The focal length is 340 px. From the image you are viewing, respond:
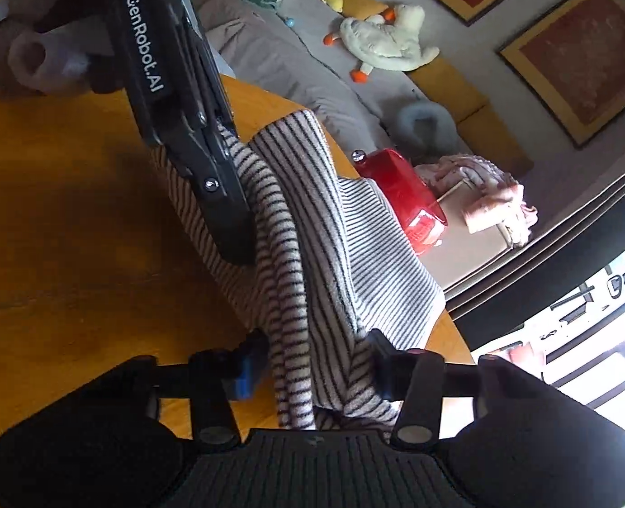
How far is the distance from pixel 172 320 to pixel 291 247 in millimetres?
78

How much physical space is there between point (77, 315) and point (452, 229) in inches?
35.81

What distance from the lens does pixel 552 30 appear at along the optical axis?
1.18m

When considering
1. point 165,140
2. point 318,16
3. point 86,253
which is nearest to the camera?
point 165,140

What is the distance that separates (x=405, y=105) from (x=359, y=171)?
3.015ft

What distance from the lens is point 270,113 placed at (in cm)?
40.9

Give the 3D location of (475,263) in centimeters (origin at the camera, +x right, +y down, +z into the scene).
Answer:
(45.8, 2.7, 87.5)

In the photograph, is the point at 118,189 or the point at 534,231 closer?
the point at 118,189

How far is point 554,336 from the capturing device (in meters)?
3.17

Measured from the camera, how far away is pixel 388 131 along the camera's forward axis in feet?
4.75

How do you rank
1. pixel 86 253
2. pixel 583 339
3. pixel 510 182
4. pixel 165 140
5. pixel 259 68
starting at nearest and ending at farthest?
1. pixel 165 140
2. pixel 86 253
3. pixel 510 182
4. pixel 259 68
5. pixel 583 339

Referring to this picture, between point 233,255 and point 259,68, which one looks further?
point 259,68

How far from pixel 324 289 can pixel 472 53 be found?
1930mm

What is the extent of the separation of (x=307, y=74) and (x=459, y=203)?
0.73 m

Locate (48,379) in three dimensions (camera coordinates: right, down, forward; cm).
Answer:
(-10.3, 4.9, 9.5)

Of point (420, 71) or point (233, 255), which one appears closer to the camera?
point (233, 255)

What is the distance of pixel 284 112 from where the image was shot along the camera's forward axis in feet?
1.46

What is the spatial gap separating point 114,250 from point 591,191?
125.3cm

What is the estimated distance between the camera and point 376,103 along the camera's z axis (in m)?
1.52

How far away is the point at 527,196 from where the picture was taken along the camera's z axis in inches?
55.31

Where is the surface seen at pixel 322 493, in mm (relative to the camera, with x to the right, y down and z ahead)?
(2, 37, 43)

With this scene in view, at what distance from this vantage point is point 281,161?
147mm

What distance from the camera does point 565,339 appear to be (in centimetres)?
308.3
